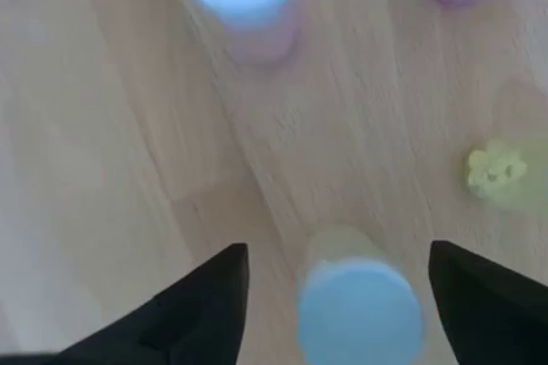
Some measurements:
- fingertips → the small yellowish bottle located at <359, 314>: 2.4 cm
